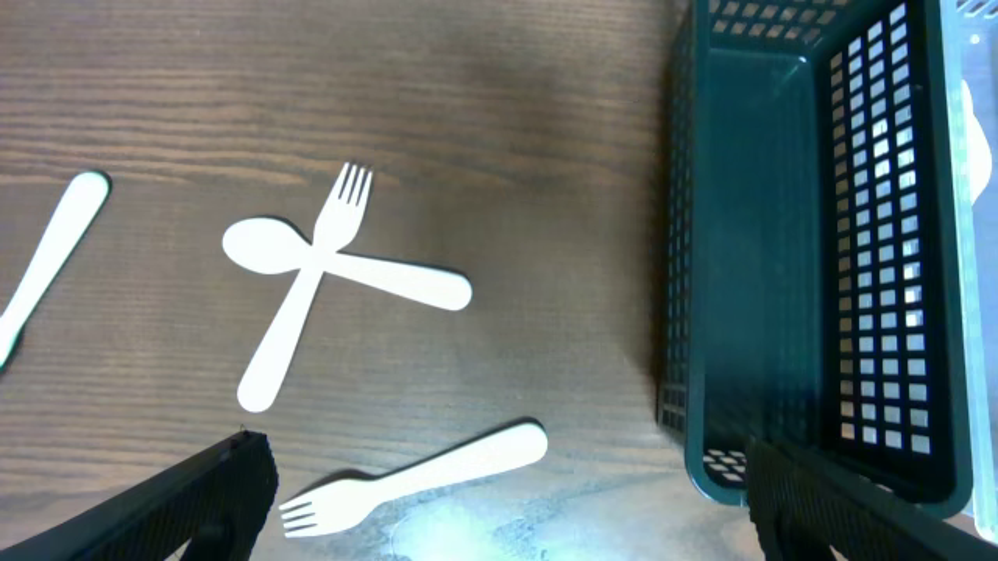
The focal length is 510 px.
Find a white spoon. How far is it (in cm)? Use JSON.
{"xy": [265, 246], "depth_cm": 31.8}
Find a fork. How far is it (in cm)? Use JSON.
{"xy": [334, 507], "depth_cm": 29.3}
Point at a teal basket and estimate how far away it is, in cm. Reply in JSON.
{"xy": [816, 337], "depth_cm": 31.7}
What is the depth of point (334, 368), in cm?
30.8
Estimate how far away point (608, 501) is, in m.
0.30
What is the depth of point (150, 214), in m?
0.32
